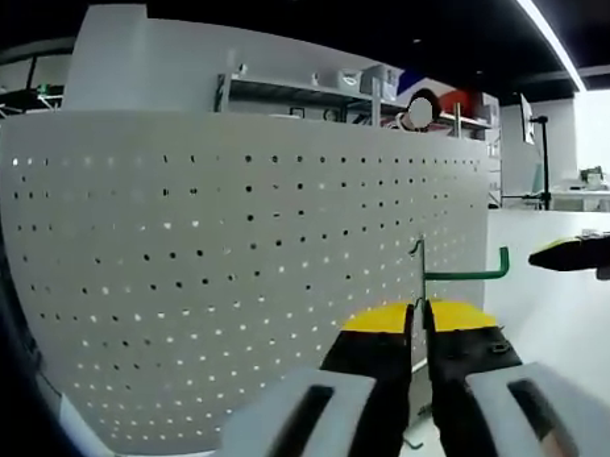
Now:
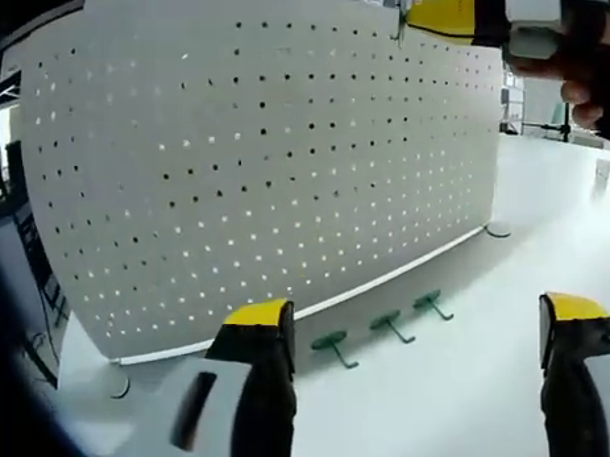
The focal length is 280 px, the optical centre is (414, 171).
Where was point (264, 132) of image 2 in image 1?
[253, 247]
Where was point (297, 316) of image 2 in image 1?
hidden
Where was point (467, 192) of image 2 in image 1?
[458, 284]
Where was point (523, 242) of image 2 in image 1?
[518, 324]
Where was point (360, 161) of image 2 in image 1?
[353, 270]
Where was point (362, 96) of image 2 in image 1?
[353, 203]
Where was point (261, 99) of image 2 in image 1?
[249, 212]
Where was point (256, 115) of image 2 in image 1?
[244, 228]
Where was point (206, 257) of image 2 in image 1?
[201, 366]
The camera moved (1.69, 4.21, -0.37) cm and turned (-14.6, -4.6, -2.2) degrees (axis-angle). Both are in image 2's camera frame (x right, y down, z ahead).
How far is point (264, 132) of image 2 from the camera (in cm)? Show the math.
Same point in image 1: (253, 247)
Lens distortion: too large to triangulate
Estimated depth ≈ 23.6 cm
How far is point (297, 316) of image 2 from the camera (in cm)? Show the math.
Same point in image 1: hidden, so can't triangulate
Estimated depth ≈ 29.4 cm
